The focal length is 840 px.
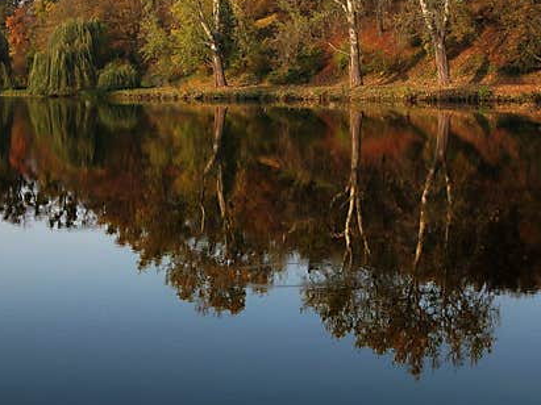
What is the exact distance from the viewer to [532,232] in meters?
12.2

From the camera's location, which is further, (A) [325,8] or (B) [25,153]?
(A) [325,8]

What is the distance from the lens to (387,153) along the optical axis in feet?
69.5

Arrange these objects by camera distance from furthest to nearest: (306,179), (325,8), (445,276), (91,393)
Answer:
(325,8)
(306,179)
(445,276)
(91,393)

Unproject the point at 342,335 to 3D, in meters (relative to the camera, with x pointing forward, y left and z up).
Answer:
(7.80, -0.65, -1.20)

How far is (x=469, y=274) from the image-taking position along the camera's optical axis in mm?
9829

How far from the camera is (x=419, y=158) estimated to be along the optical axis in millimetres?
20123

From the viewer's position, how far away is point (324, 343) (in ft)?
25.0

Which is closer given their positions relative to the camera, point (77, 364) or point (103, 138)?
point (77, 364)

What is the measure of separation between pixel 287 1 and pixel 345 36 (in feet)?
31.7

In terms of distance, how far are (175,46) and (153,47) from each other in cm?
141

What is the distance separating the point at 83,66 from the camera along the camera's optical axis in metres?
54.1

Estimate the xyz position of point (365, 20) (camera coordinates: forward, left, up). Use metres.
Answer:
(55.53, -6.29, 12.11)

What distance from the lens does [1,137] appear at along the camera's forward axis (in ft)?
92.9

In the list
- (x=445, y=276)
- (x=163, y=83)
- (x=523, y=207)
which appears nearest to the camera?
(x=445, y=276)

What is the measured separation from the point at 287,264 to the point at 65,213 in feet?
18.2

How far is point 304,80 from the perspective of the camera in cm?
5263

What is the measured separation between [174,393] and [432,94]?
35.4 m

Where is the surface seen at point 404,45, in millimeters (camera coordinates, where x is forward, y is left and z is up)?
(50380, -8025, 9443)

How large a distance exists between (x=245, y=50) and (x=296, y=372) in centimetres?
4561

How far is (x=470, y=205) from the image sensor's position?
46.3ft

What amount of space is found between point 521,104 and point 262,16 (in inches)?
1036

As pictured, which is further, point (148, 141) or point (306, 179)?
point (148, 141)
